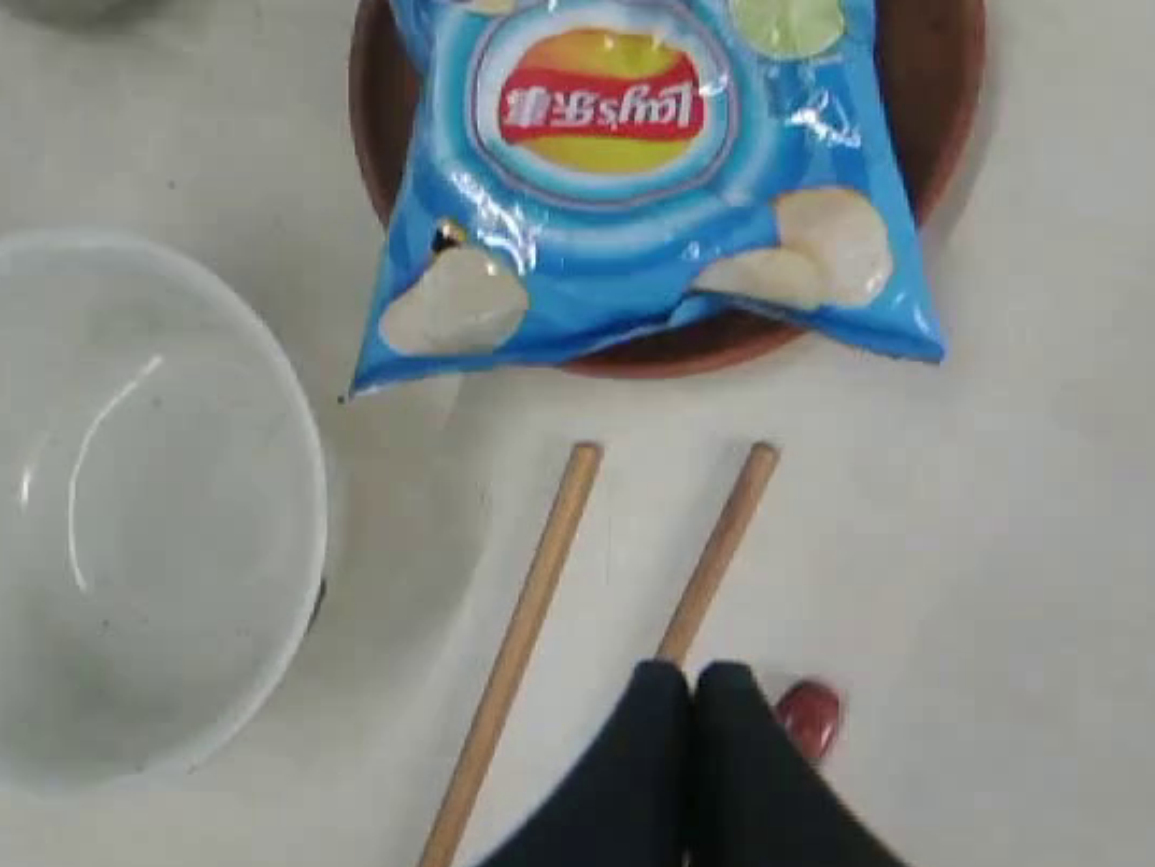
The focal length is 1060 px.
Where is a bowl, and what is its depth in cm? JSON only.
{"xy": [151, 463], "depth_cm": 28.3}
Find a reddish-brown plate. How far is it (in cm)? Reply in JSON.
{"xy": [930, 54], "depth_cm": 24.0}
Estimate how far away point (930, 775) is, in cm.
24.9
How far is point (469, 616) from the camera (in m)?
0.273
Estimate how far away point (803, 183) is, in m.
0.212
